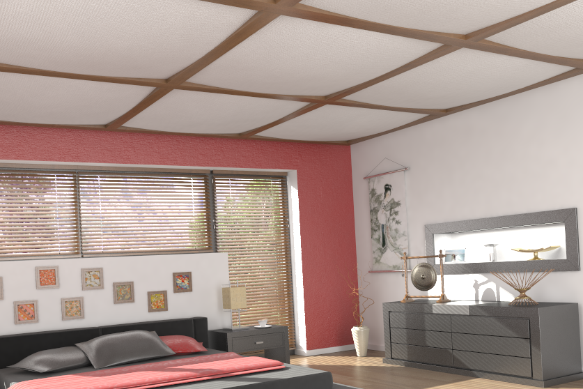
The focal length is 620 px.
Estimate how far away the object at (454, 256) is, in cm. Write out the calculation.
Edge pixels: (445, 256), (464, 255)
True size: about 19.6 cm
Size in pixels = sqrt((464 - 445)^2 + (256 - 255)^2) = 19 px
Depth = focal length * true size / size in pixels = 620 * 19.6 / 19 = 639.6 cm
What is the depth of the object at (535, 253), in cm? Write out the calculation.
Edge pixels: (511, 250), (559, 246)
True size: about 42.4 cm
Size in pixels = sqrt((559 - 511)^2 + (250 - 246)^2) = 48 px
Depth = focal length * true size / size in pixels = 620 * 42.4 / 48 = 547.7 cm
